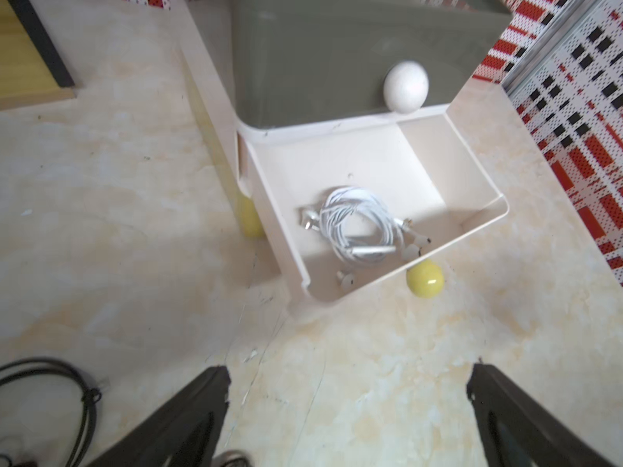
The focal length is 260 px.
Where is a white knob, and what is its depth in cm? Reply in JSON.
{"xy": [405, 86], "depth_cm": 16.2}
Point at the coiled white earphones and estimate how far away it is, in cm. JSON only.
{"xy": [353, 220], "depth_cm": 23.4}
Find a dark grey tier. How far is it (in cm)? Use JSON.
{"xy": [335, 53], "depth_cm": 13.9}
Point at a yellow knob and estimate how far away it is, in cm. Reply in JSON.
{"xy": [425, 278], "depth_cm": 19.5}
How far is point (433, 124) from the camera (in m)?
0.270
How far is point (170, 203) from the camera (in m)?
0.266
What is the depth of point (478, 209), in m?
0.257
